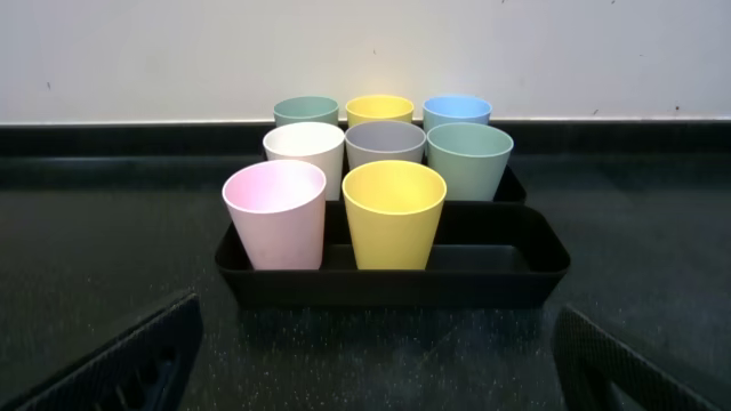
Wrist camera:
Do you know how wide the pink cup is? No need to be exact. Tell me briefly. About 66 mm, judging by the image.
